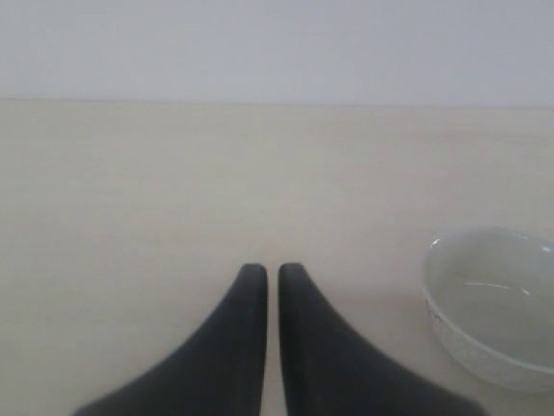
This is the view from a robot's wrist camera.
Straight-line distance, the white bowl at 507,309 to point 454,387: 88 millimetres.
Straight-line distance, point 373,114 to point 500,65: 176 millimetres.
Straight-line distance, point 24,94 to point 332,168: 450 millimetres.
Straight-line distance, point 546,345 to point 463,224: 138 millimetres.
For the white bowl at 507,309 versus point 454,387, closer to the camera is point 454,387.
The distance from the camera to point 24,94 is 664 millimetres.
